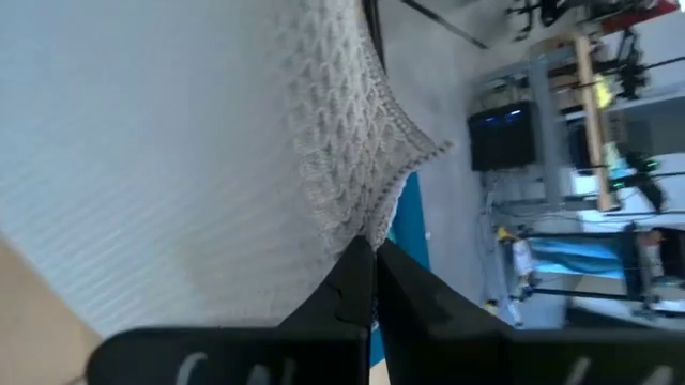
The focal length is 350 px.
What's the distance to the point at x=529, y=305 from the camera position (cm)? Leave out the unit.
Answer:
320
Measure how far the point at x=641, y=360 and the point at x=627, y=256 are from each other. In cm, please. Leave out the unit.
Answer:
344
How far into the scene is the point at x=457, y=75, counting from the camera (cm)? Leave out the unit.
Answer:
271
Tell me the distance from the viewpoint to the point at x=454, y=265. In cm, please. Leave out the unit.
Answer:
238
